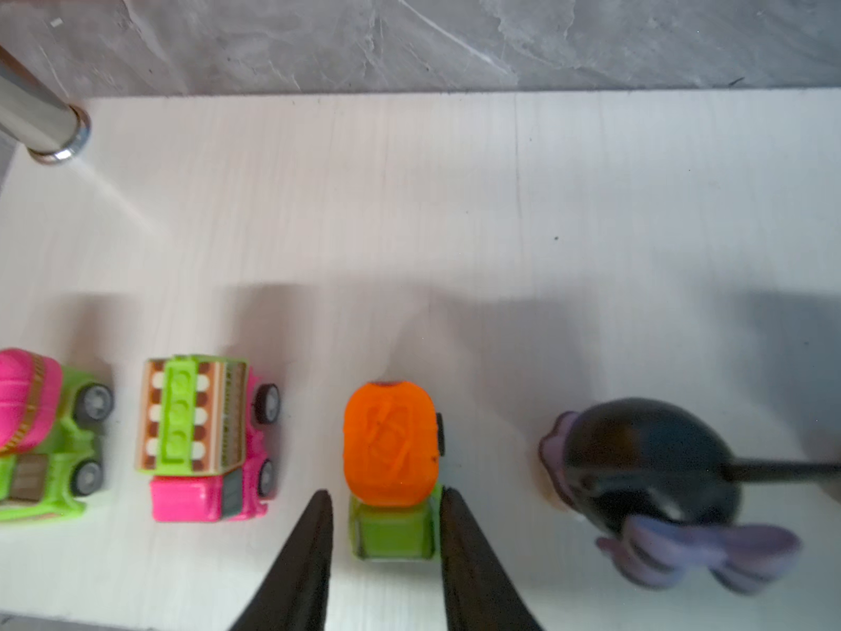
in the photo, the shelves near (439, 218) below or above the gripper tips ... Above
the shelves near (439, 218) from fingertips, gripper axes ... Right 0.8 inches, up 2.1 inches, forward 3.2 inches
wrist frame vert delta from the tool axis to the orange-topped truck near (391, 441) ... Up 0.7 inches
